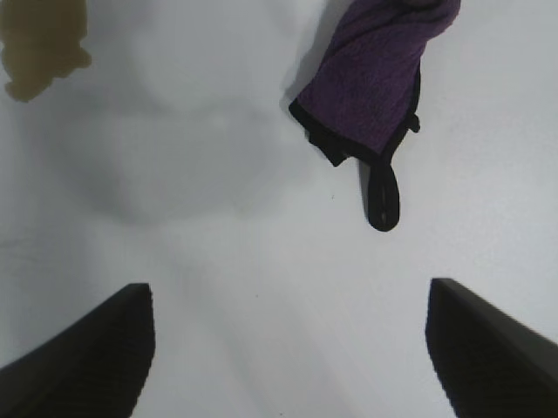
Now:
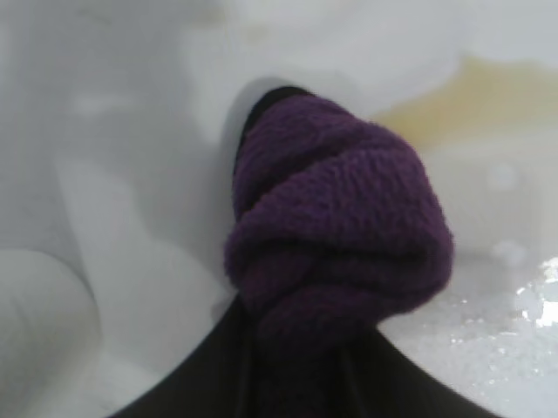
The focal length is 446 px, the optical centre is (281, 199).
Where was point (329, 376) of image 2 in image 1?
on the gripper
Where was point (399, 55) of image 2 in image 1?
out of view
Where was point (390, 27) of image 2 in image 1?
out of view
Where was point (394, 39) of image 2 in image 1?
out of view
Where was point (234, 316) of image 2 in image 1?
on the gripper
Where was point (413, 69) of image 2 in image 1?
out of view
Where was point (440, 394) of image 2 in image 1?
on the gripper
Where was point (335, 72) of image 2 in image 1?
out of view
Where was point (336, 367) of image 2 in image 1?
on the gripper
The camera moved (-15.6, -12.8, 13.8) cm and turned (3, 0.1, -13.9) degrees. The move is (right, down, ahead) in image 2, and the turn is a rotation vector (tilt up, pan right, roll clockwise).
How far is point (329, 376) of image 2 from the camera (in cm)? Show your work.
Match in image 1: it moves with the camera, so can't triangulate
Estimated depth ≈ 9.3 cm
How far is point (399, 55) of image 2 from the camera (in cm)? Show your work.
Match in image 1: out of view, so can't triangulate
Estimated depth ≈ 13.1 cm
